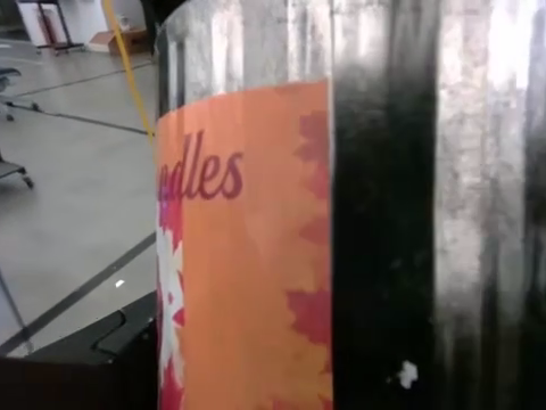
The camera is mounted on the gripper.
[INFO] the spot at (16, 138) → the orange jar @ (276, 229) length: 390.3 cm
[INFO] the spot at (92, 120) → the spot at (325, 89) length: 401.3 cm
[INFO] the spot at (468, 120) → the spot at (76, 337) length: 7.1 cm
[INFO] the spot at (531, 285) → the spot at (42, 80) length: 580.3 cm
[INFO] farthest of the orange jar @ (276, 229) and the spot at (16, 138): the spot at (16, 138)
[INFO] estimated depth of the spot at (92, 120): 359.7 cm
[INFO] the spot at (531, 285) camera distance: 4.4 cm
